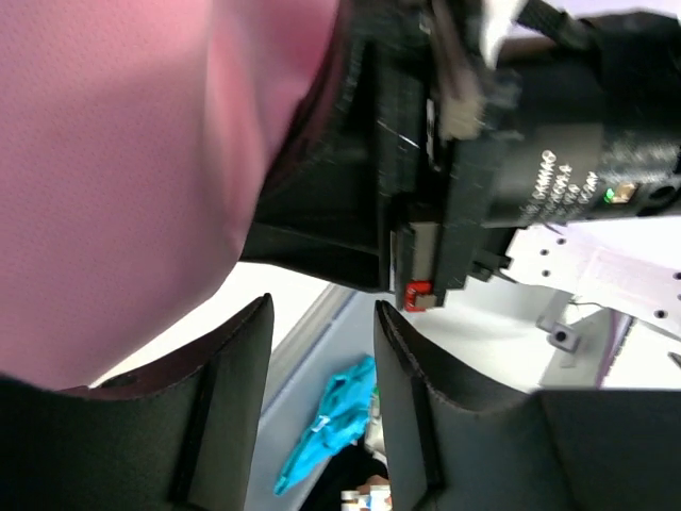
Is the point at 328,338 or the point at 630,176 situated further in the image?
the point at 328,338

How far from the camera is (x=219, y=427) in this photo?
0.086 metres

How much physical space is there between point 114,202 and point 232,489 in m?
0.076

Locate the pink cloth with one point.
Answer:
(117,169)

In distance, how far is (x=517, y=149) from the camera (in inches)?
4.18

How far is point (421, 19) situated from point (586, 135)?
53 mm

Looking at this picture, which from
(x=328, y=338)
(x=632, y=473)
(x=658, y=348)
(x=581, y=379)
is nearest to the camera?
(x=632, y=473)

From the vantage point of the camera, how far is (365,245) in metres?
0.142

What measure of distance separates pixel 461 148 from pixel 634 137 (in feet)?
0.164

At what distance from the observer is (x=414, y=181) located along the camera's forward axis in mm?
115

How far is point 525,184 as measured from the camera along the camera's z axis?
0.112 metres

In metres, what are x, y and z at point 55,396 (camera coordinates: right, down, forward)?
(-0.028, 0.014, 0.040)

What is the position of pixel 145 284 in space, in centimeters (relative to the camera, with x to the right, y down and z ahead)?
(-5.4, 0.7, 11.6)

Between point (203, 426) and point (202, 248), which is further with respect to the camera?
point (202, 248)

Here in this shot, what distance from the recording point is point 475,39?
0.083 m

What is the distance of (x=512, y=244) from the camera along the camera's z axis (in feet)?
1.456

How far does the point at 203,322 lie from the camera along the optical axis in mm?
261

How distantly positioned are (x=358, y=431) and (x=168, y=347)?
0.516m
